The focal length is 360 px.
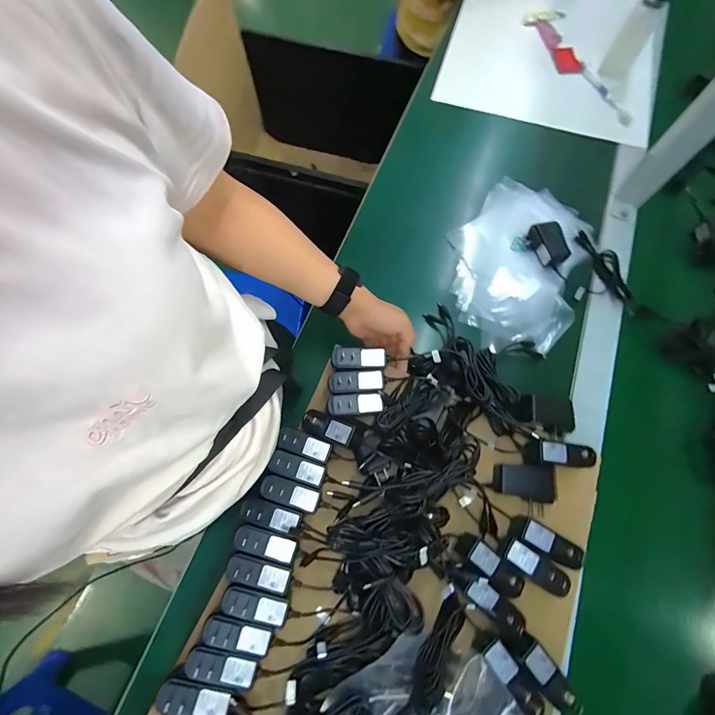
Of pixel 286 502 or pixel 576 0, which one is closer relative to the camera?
pixel 286 502

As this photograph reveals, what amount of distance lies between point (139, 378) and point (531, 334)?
0.522m

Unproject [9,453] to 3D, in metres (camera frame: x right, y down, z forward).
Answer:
(-0.161, 0.044, 0.165)

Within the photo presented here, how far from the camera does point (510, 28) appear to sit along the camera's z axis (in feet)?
2.643

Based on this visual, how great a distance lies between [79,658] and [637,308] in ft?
5.111

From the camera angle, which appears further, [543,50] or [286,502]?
[543,50]

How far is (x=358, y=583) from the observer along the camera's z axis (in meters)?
0.399

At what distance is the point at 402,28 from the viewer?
99.4cm

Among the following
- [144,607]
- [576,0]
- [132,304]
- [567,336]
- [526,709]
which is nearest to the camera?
[132,304]

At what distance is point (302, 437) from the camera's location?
0.446m

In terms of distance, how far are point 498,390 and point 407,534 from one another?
22.5cm

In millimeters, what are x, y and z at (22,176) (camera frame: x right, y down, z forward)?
(-133, -72, 142)

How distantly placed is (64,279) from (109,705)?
1.265 meters

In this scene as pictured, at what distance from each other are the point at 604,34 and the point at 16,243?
1415 millimetres

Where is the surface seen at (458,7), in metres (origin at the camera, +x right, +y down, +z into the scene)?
(0.238, -0.820, 0.837)

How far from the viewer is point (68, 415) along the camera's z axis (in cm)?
17.9

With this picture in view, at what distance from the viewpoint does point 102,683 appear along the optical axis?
927mm

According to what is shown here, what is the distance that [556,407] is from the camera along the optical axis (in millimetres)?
499

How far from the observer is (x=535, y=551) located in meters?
0.405

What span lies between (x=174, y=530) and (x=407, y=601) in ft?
0.814

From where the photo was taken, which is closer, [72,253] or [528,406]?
[72,253]

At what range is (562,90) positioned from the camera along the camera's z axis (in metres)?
0.776

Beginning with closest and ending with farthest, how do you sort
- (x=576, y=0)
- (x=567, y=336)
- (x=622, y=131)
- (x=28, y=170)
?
1. (x=28, y=170)
2. (x=567, y=336)
3. (x=622, y=131)
4. (x=576, y=0)
